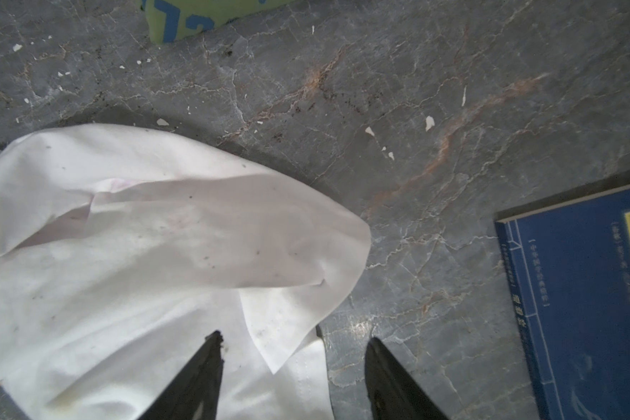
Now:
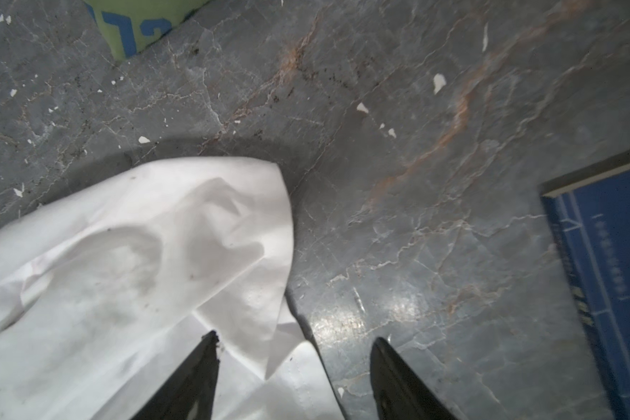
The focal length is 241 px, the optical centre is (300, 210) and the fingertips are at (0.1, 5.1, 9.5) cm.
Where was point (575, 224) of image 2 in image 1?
[517, 245]
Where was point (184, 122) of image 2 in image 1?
[207, 113]
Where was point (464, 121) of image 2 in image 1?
[445, 156]
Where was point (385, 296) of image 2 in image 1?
[373, 294]
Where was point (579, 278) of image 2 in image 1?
[518, 287]
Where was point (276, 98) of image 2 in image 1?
[298, 108]
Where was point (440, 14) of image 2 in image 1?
[434, 72]
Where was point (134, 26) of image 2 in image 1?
[180, 18]
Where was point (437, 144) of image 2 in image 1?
[424, 170]
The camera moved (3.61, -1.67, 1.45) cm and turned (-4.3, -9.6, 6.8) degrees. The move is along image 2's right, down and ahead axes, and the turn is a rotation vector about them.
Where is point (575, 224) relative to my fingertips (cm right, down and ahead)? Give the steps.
Match in image 1: (517, 245)
Lens distortion: small
With the camera's turn undone = (517, 245) rotated by (4.3, 9.6, -6.8) degrees = (605, 198)
Parallax in x = 605 - 575 = 30 px
Pixels from centre = 605 - 300 = 305 px
Depth = (focal length * move right - pixels from centre * move ahead) / parallax = (241 * 3.61 - 305 * 1.45) / 30 = (870.01 - 442.25) / 30 = 427.76 / 30 = 14.3 cm
Right of the camera ~ 16.4 cm
Down from the camera ~ 0.7 cm
From the fingertips = (right, down, depth) - fingertips = (16.4, 0.7, 14.3) - (0.1, 5.1, 9.5) = (16.3, -4.4, 4.8) cm
If I closed now, would that point be between the fingertips? no
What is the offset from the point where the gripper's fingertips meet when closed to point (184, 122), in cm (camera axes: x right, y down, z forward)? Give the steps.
Match in image 1: (207, 113)
Lens distortion: small
With the camera's turn undone = (207, 113) rotated by (4.3, 9.6, -6.8) degrees = (237, 106)
Parallax in x = 237 - 184 = 53 px
Pixels from centre = 237 - 300 = -63 px
Depth = (focal length * move right - pixels from centre * move ahead) / parallax = (241 * 3.61 - (-63) * 1.45) / 53 = (870.01 - (-91.35)) / 53 = 961.36 / 53 = 18.1 cm
Right of the camera ~ -8.7 cm
Down from the camera ~ -6.2 cm
From the fingertips = (right, down, depth) - fingertips = (-8.7, -6.2, 18.1) - (0.1, 5.1, 9.5) = (-8.8, -11.3, 8.6) cm
If I closed now, would that point be between the fingertips? no
